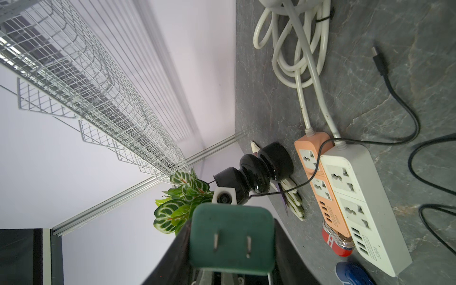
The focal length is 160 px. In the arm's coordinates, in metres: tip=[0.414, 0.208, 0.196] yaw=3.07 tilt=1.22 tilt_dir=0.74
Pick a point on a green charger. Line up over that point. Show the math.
Green charger: pixel (232, 222)
Spot straight below the gripper: (437, 100)
Error right in the image ≈ -0.005 m
Error up in the image ≈ 0.022 m (measured parallel to the ground, though from here the point appears below the landing spot)
Image right, in the arm's axes = (cos(yaw), sin(yaw)) = (cos(3.07), sin(3.07)) = (-0.997, 0.072)
Image up, in the arm's axes = (-sin(yaw), cos(yaw)) = (-0.072, -0.997)
Move = error right · image right + error up · image up = -0.005 · (-0.997, 0.072) + 0.022 · (-0.072, -0.997) = (0.003, -0.022) m
Goal = tip + move = (0.414, 0.208) + (0.003, -0.022) = (0.417, 0.186) m
Length of the move = √(0.003² + (-0.022)²) = 0.022 m
Lined up already (within 0.02 m)? 0.022 ≥ 0.02, so no
